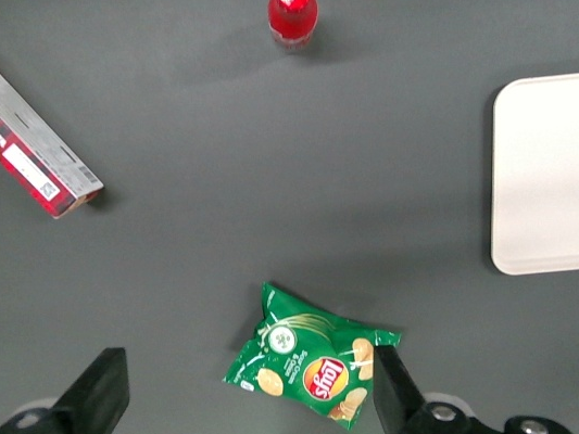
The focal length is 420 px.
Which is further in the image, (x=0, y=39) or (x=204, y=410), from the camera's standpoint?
(x=204, y=410)

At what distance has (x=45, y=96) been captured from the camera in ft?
1.771

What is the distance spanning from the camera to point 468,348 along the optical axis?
62.5cm

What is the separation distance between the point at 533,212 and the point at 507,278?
3.92 inches

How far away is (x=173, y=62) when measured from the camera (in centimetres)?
53.0

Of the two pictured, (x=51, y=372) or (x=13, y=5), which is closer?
(x=13, y=5)

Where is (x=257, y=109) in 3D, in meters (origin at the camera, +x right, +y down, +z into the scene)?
(-0.041, -0.141, 0.546)

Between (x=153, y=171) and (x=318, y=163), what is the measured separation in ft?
0.732

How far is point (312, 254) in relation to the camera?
59.2cm

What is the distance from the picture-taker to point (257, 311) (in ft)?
2.009

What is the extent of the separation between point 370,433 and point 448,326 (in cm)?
20.7

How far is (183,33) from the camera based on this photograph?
522mm

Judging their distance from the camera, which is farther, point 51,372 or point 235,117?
point 51,372

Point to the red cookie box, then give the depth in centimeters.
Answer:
[9, 125], 46.6 centimeters

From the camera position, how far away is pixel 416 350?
62.6 cm

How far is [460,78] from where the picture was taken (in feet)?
1.773

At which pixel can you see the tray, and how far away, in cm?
(563, 169), 55.7 cm

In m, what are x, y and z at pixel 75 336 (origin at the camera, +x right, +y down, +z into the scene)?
(-0.322, 0.180, 0.623)

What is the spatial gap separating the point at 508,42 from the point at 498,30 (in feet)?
0.068
